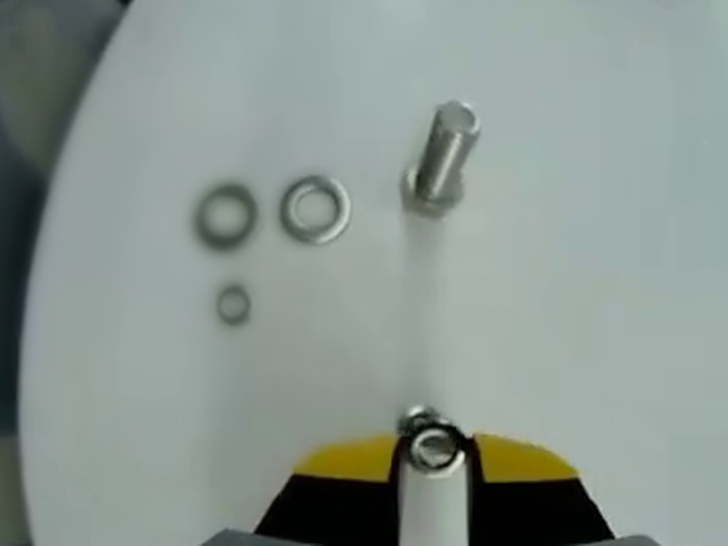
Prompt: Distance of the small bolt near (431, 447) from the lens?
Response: 0.121 meters

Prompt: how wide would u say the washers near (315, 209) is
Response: 0.036 meters

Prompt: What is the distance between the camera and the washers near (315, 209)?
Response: 0.209 meters

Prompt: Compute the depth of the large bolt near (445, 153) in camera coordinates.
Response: 0.173 meters

